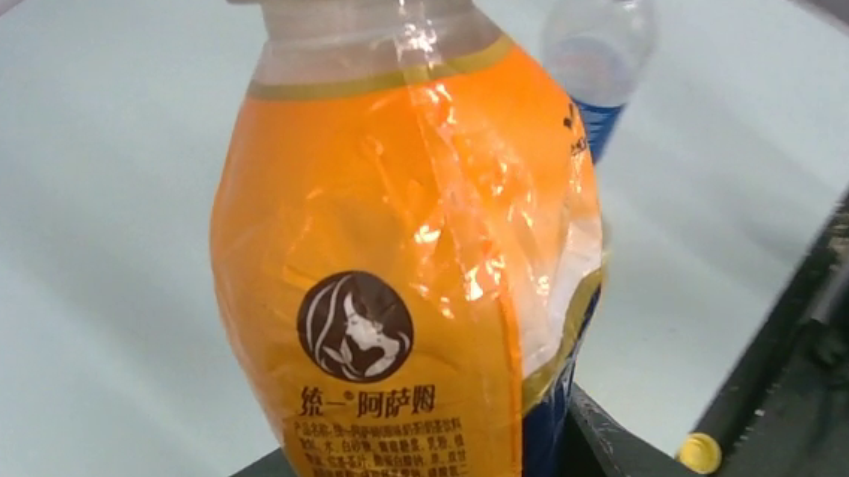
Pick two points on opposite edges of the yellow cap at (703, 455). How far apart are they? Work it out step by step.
Real size ≈ 3.1 cm
Endpoints: (685, 443), (719, 465)
Size in pixels = sqrt((719 - 685)^2 + (465 - 443)^2) = 40 px
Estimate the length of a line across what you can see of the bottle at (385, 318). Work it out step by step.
Real size ≈ 5.1 cm
Endpoints: (221, 318), (589, 318)
Size in pixels = 589 - 221 = 368 px
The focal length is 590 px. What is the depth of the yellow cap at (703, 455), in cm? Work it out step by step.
Distance = focal length * real size / size in pixels = 590 * 3.1 / 40 = 45.7 cm
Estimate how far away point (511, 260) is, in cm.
7.3
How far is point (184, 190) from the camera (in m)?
0.487
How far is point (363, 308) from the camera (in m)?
0.070
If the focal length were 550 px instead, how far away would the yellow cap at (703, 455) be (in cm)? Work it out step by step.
Distance = focal length * real size / size in pixels = 550 * 3.1 / 40 = 42.6 cm
